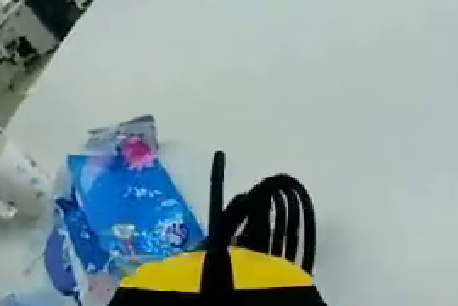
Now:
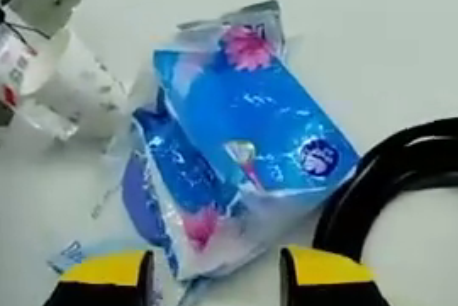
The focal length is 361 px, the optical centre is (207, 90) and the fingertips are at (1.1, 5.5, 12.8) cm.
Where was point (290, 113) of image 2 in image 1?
[162, 201]
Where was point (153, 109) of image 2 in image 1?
[69, 198]
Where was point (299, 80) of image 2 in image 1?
[170, 177]
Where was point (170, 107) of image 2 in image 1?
[78, 198]
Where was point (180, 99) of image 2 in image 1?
[85, 193]
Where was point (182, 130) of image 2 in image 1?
[85, 216]
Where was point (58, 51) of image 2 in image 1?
out of view
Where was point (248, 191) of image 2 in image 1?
[127, 259]
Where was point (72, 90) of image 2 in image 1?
[9, 181]
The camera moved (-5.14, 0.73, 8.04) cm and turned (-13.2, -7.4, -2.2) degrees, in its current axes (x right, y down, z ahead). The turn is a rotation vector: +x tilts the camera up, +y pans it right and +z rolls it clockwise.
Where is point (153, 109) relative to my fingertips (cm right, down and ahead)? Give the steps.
In image 1: (69, 198)
Lens distortion: too large to triangulate
Depth by eye ≈ 23.5 cm
Right of the camera = (x - centre x) × depth / focal length = (153 - 207) × 23.5 / 361 = -3.5 cm
Down from the camera = (y - centre y) × depth / focal length = (109 - 90) × 23.5 / 361 = 1.2 cm
Offset = (right, down, depth) - fingertips = (-3.5, 1.2, 23.5) - (1.1, 5.5, 12.8) = (-4.6, -4.3, 10.7) cm
Between the fingers? no
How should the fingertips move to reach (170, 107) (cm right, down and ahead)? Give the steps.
In image 1: (78, 198)
Lens distortion: too large to triangulate
Depth by eye ≈ 20.8 cm
Right of the camera = (x - centre x) × depth / focal length = (170 - 207) × 20.8 / 361 = -2.1 cm
Down from the camera = (y - centre y) × depth / focal length = (107 - 90) × 20.8 / 361 = 1.0 cm
Offset = (right, down, depth) - fingertips = (-2.1, 1.0, 20.8) - (1.1, 5.5, 12.8) = (-3.2, -4.5, 8.0) cm
Between the fingers? no
